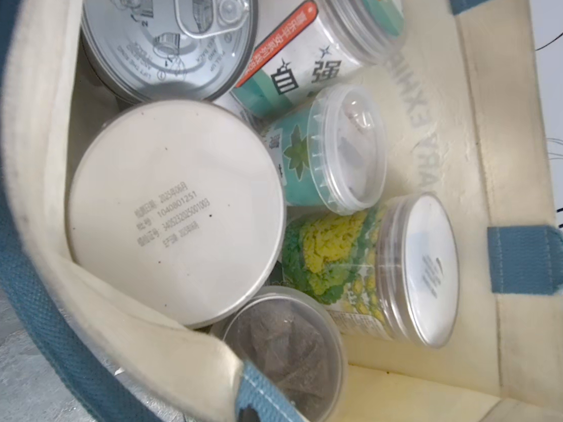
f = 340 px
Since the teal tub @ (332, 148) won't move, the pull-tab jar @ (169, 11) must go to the right in the image to meet it.
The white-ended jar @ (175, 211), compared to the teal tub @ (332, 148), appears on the left side in the image.
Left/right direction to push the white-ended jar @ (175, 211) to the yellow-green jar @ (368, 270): right.
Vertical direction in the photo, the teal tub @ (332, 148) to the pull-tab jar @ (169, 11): up.
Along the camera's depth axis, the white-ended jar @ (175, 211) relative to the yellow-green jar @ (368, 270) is closer.
